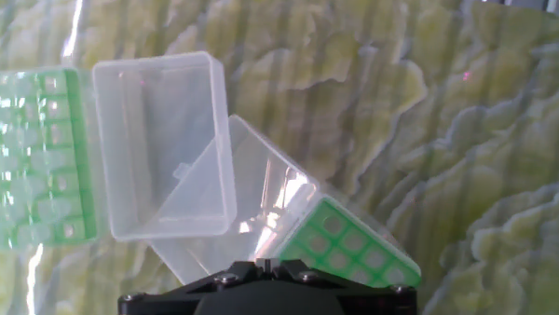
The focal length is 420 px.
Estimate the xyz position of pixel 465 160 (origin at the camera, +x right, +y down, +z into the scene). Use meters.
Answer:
(0.181, 0.003, 0.412)

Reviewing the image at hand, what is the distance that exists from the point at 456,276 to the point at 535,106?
0.593 ft

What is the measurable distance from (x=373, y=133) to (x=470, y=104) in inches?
3.74

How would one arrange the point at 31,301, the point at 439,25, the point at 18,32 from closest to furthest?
the point at 439,25, the point at 18,32, the point at 31,301

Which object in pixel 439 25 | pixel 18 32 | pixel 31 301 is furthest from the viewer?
pixel 31 301

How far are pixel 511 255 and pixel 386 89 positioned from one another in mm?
205

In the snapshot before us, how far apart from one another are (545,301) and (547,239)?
0.205 feet

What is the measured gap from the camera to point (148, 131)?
427mm

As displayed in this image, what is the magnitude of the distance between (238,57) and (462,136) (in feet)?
0.759

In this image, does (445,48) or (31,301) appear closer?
(445,48)

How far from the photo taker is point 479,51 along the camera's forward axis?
0.401 metres

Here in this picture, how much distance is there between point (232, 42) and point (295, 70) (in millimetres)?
69

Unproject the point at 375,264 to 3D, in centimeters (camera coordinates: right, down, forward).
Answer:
(6.6, 7.3, 29.2)

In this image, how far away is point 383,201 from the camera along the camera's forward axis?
0.422 meters

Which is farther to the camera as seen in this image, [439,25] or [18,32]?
[18,32]

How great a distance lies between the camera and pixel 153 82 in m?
0.420

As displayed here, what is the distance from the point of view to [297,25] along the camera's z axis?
40.9 centimetres

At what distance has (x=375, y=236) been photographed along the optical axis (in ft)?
0.956

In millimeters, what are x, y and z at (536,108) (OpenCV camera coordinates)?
(244, -47, 403)

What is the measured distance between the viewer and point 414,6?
401 mm

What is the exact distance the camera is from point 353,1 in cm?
40.4

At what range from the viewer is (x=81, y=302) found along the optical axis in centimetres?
45.2

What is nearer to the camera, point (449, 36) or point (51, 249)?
point (449, 36)
